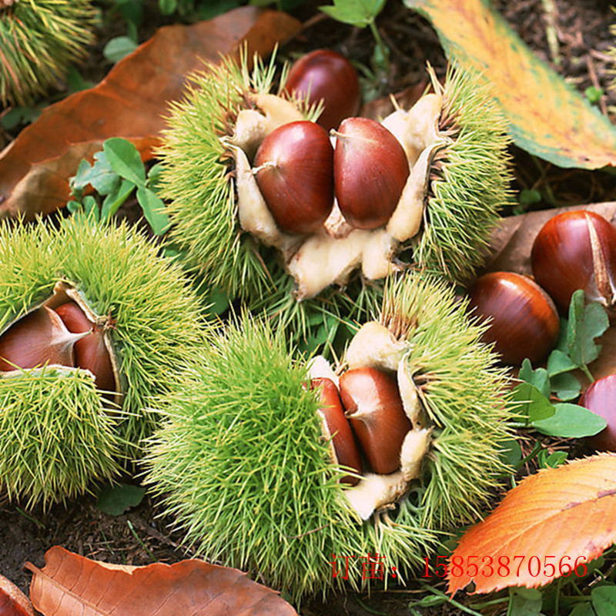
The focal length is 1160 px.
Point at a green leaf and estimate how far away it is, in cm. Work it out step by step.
Position in the image: (584, 329)
Edges: (583, 291), (583, 366)
Apparent span = 366 - 291 = 75 px
Real span ≈ 2.1 cm
Depth = focal length · real span / apparent span = 1160 · 2.1 / 75 = 32.5 cm
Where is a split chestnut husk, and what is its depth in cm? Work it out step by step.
Position in the image: (284, 446)
Edges: (161, 499), (503, 388)
Apparent span = √((503 - 161)² + (499 - 388)²) = 360 px
Real span ≈ 8.8 cm
Depth = focal length · real span / apparent span = 1160 · 8.8 / 360 = 28.4 cm
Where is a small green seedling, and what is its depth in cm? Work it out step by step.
Position in the image: (118, 185)
Edges: (77, 169), (164, 204)
Apparent span = √((164 - 77)² + (204 - 169)²) = 94 px
Real span ≈ 2.9 cm
Depth = focal length · real span / apparent span = 1160 · 2.9 / 94 = 35.8 cm
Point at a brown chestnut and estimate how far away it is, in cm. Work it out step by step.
Position in the image: (296, 175)
Edges: (292, 122), (301, 232)
Apparent span = √((301 - 292)² + (232 - 122)²) = 110 px
Real span ≈ 3.0 cm
Depth = focal length · real span / apparent span = 1160 · 3.0 / 110 = 31.6 cm
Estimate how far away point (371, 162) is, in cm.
31.1
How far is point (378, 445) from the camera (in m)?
0.29
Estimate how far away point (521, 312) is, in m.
0.33
